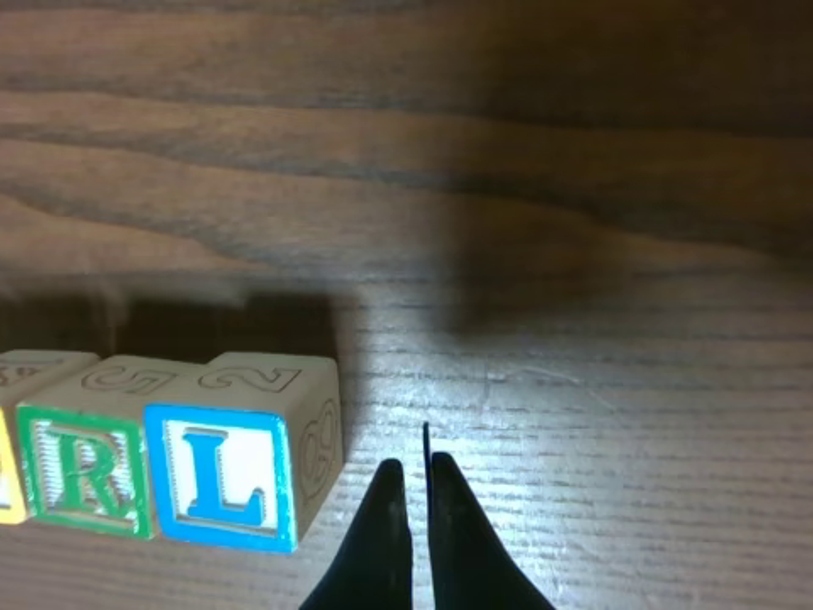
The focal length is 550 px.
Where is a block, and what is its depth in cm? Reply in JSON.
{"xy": [243, 422], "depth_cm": 10.2}
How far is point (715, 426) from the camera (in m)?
0.113
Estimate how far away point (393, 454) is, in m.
0.130
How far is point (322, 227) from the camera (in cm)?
12.1
